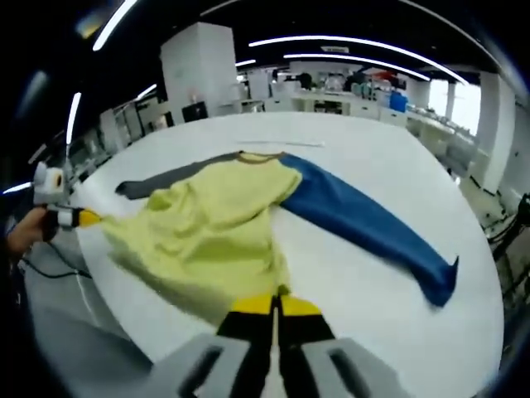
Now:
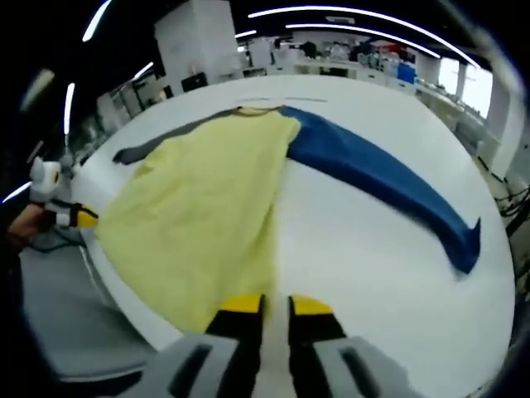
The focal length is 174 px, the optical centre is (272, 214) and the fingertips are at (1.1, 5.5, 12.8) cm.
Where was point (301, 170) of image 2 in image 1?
[295, 220]
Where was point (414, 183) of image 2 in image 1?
[395, 229]
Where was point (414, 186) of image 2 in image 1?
[396, 233]
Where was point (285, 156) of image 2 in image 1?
[282, 206]
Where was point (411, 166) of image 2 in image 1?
[397, 212]
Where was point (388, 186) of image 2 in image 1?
[371, 235]
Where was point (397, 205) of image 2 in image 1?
[379, 252]
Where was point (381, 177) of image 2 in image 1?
[366, 227]
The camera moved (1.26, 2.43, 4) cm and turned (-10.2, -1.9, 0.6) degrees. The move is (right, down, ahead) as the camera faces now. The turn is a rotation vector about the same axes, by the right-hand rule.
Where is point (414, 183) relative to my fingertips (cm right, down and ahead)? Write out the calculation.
In image 1: (395, 229)
Lens distortion: too large to triangulate
Depth ≈ 16.6 cm
Right of the camera ≈ 18.2 cm
Down from the camera ≈ -3.9 cm
From the fingertips = (right, down, depth) - fingertips = (18.2, -3.9, 16.6) - (1.1, 5.5, 12.8) = (17.1, -9.4, 3.8) cm
Between the fingers? no
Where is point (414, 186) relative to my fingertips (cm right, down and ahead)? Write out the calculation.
In image 1: (396, 233)
Lens distortion: too large to triangulate
Depth ≈ 16.2 cm
Right of the camera ≈ 17.7 cm
Down from the camera ≈ -3.4 cm
From the fingertips = (right, down, depth) - fingertips = (17.7, -3.4, 16.2) - (1.1, 5.5, 12.8) = (16.6, -8.9, 3.4) cm
Between the fingers? no
